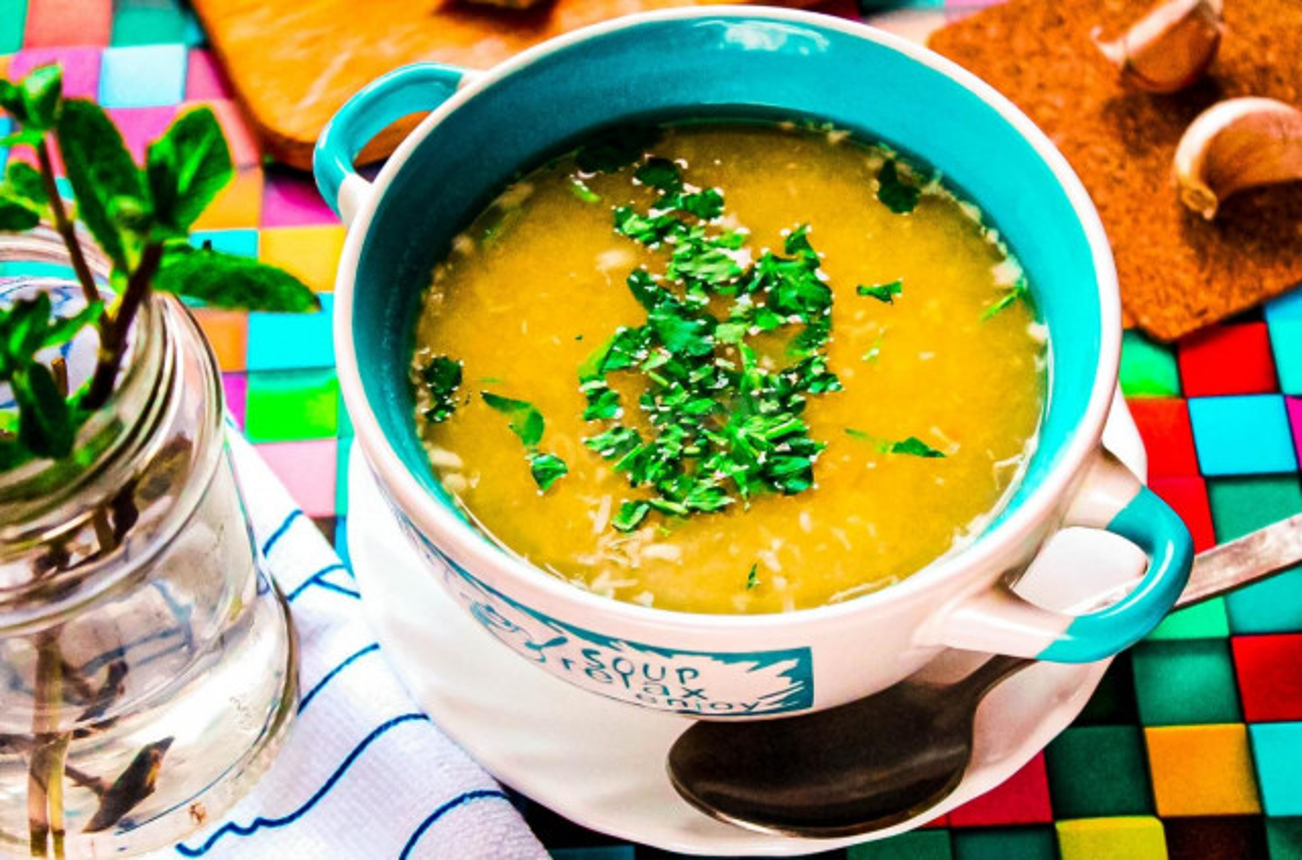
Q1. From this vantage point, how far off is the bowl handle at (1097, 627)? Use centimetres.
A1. 40.1

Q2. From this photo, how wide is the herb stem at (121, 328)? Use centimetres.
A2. 0.4

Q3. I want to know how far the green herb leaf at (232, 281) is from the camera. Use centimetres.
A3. 36.9

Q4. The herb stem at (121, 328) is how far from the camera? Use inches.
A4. 14.3

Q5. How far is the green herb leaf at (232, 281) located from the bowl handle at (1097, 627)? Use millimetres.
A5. 147

